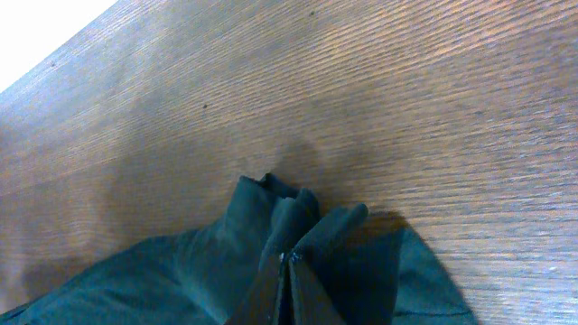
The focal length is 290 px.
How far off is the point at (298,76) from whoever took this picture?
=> 17.1 cm
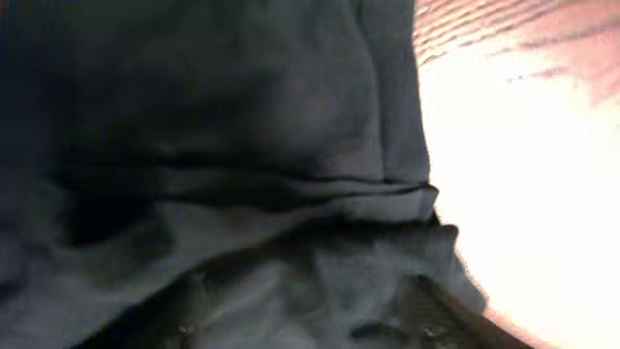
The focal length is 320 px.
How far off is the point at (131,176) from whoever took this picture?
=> 9.5 cm
